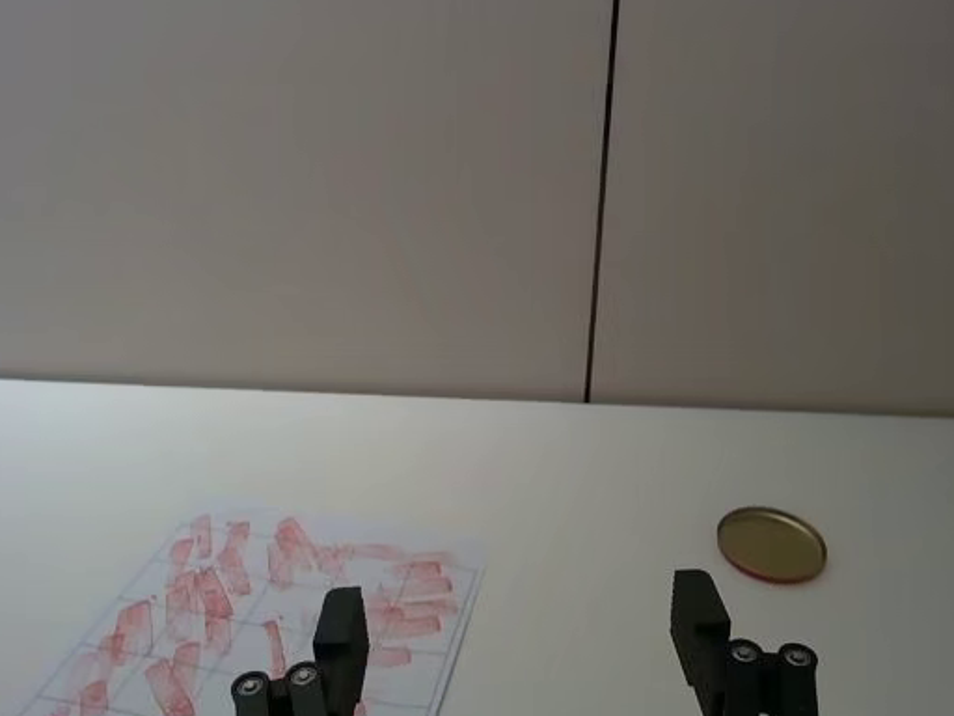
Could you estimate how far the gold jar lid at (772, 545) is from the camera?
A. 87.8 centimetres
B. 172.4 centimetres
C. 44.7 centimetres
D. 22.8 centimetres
C. 44.7 centimetres
